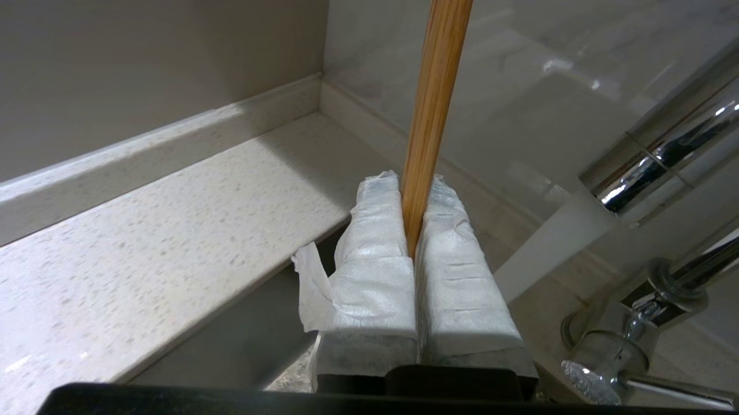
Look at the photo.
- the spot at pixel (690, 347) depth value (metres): 0.340
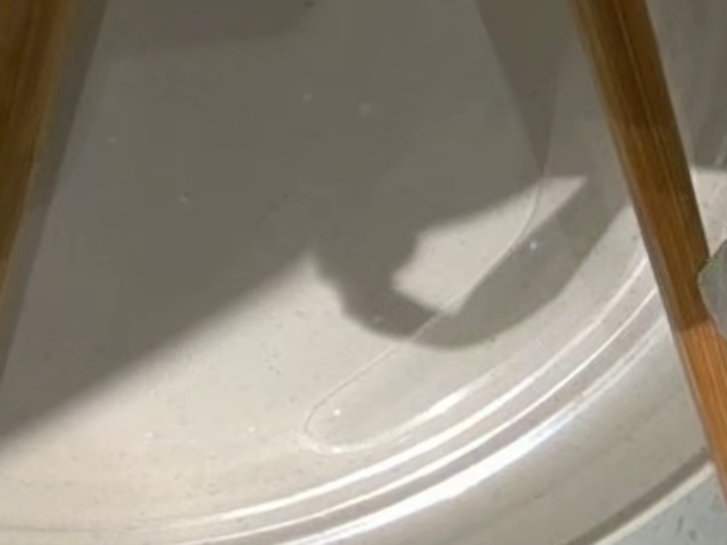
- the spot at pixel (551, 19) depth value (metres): 0.151
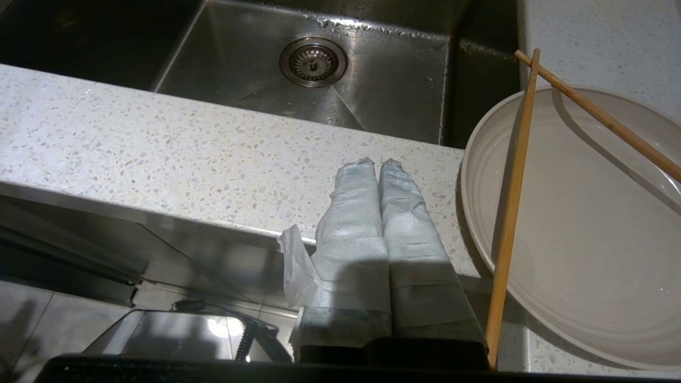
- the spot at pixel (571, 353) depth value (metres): 0.203
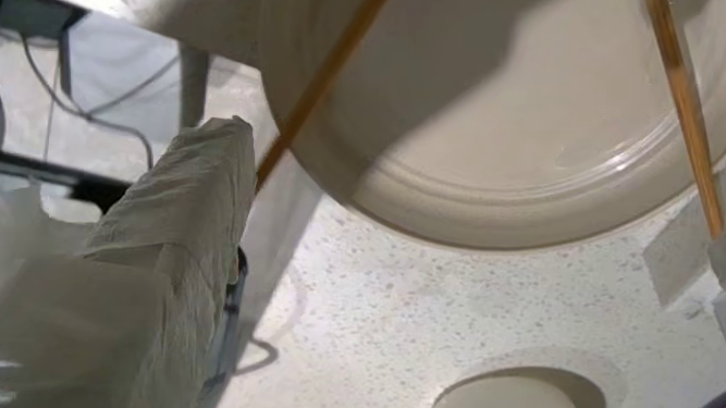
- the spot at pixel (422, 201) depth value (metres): 0.326
